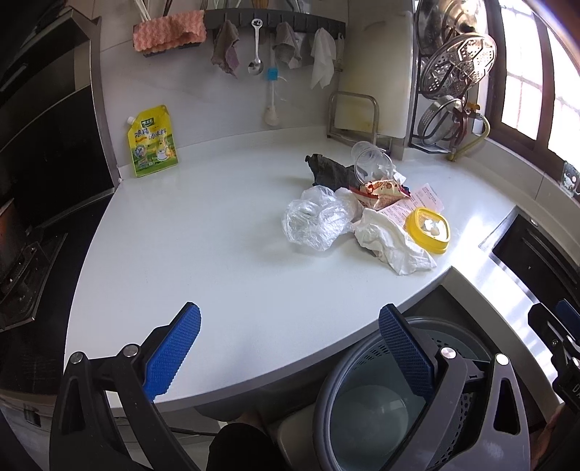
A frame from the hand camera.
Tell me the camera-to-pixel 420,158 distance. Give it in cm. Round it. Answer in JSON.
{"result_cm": 57}
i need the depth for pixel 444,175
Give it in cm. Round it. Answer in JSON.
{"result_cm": 49}
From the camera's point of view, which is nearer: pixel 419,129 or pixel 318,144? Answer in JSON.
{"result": "pixel 419,129"}
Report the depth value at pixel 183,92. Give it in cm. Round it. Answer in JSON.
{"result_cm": 43}
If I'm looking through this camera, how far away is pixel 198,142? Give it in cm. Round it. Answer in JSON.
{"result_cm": 54}
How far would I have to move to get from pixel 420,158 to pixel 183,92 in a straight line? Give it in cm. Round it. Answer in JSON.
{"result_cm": 71}
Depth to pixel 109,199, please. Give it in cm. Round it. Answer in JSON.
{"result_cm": 39}
